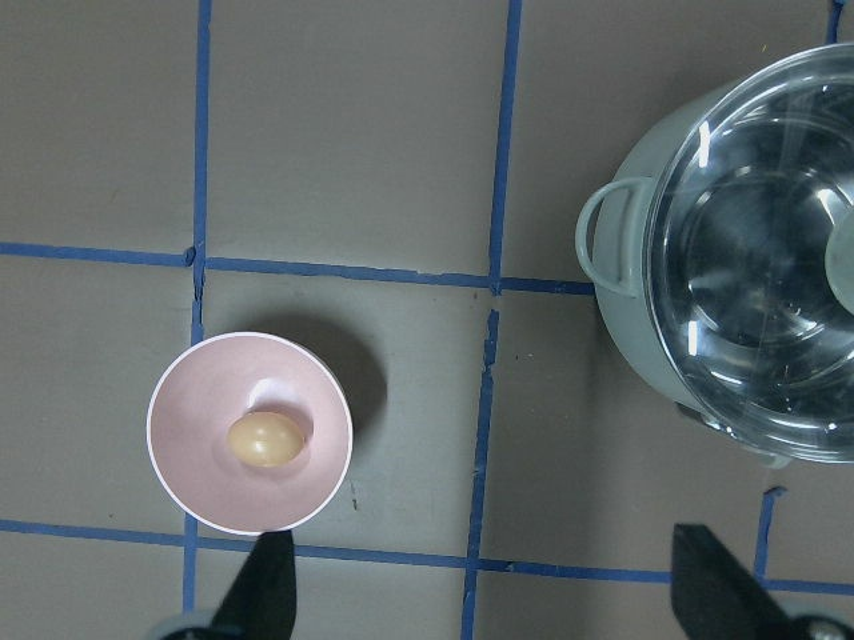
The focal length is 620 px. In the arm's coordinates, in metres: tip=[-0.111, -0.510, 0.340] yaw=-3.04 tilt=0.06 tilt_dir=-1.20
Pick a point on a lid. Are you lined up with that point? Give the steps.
Lid: pixel (761, 267)
Where the gripper would land: (456, 368)
Offset right in the picture ≈ 0.222 m
Offset up in the picture ≈ 0.076 m
Picture right, in the arm's axes = (cos(yaw), sin(yaw)) = (cos(-3.04), sin(-3.04)) = (-0.995, -0.101)
Picture up, in the arm's axes = (-sin(yaw), cos(yaw)) = (0.101, -0.995)
Move = offset right × picture right + offset up × picture up = 0.222 × (-0.995, -0.101) + 0.076 × (0.101, -0.995) = (-0.213, -0.098) m
Goal = tip + move = (-0.111, -0.510) + (-0.213, -0.098) = (-0.324, -0.608) m
Distance to move = √((-0.213)² + (-0.098)²) = 0.234 m
Lined up (within 0.02 m)? 0.234 ≥ 0.02, so no
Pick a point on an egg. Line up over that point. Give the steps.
Egg: pixel (264, 438)
Where the gripper would land: (456, 368)
Offset right in the picture ≈ -0.149 m
Offset up in the picture ≈ -0.047 m
Picture right, in the arm's axes = (cos(yaw), sin(yaw)) = (cos(-3.04), sin(-3.04)) = (-0.995, -0.101)
Picture up, in the arm's axes = (-sin(yaw), cos(yaw)) = (0.101, -0.995)
Move = offset right × picture right + offset up × picture up = -0.149 × (-0.995, -0.101) + (-0.047) × (0.101, -0.995) = (0.144, 0.062) m
Goal = tip + move = (-0.111, -0.510) + (0.144, 0.062) = (0.033, -0.448) m
Distance to move = √(0.144² + 0.062²) = 0.157 m
Lined up already (within 0.02 m)? 0.157 ≥ 0.02, so no
